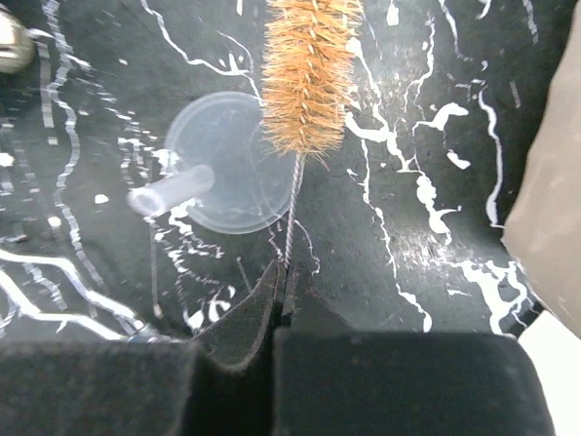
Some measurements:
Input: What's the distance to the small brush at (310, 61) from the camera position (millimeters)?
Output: 122 millimeters
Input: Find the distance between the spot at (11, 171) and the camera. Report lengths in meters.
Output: 0.20 meters
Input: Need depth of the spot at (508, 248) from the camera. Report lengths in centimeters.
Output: 19 centimeters
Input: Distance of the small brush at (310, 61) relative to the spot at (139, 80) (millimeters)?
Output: 101 millimeters
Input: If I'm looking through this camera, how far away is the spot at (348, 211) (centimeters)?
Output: 19 centimeters
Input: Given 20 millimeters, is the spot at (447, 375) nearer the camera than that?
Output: no
